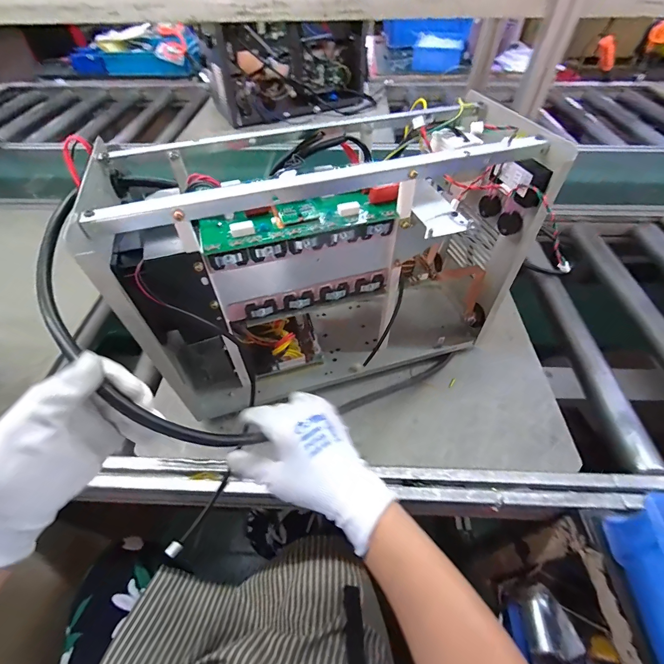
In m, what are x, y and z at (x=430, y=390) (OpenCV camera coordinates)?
(0.148, 0.089, 0.514)

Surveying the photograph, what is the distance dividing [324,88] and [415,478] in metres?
1.376

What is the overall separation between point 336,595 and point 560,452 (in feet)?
1.220

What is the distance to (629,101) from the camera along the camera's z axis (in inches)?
58.79

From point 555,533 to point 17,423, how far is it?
57.6 cm

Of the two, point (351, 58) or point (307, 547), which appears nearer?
point (307, 547)

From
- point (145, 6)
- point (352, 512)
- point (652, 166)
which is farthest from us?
point (652, 166)

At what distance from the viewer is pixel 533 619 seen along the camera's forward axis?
0.563 meters

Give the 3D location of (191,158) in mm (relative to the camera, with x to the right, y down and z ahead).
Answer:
(-151, -187, 367)

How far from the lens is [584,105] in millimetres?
1505

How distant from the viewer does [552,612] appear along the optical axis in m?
0.557

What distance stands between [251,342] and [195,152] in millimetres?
234

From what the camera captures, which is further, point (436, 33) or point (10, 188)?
point (436, 33)

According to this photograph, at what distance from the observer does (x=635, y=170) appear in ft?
3.744

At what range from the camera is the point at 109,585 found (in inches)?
21.03

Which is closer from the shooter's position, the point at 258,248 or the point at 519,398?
the point at 258,248

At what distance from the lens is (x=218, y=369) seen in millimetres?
515

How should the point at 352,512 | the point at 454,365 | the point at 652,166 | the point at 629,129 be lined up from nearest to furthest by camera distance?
1. the point at 352,512
2. the point at 454,365
3. the point at 652,166
4. the point at 629,129

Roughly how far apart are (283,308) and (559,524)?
0.440 metres

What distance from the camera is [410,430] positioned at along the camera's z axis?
0.480 meters

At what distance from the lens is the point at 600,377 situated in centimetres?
55.5

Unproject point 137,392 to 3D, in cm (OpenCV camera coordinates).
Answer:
(-15.3, 4.8, 26.8)

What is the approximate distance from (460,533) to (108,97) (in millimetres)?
2120
